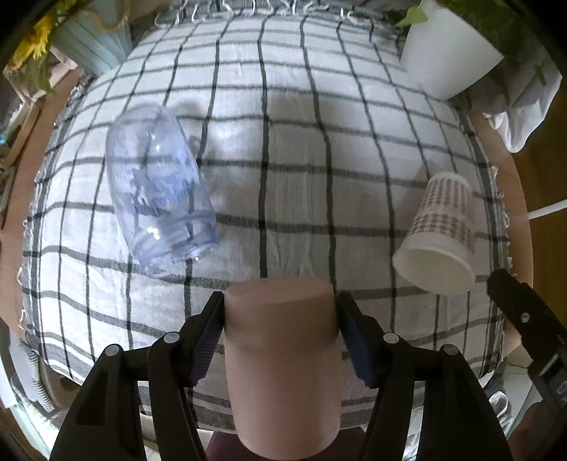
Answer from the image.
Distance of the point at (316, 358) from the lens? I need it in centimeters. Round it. around 9 centimeters
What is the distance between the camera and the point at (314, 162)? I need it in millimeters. around 182 millimeters
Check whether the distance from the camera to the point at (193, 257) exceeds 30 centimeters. no
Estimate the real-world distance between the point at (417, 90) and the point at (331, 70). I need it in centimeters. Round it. around 14 centimeters
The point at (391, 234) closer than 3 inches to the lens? no
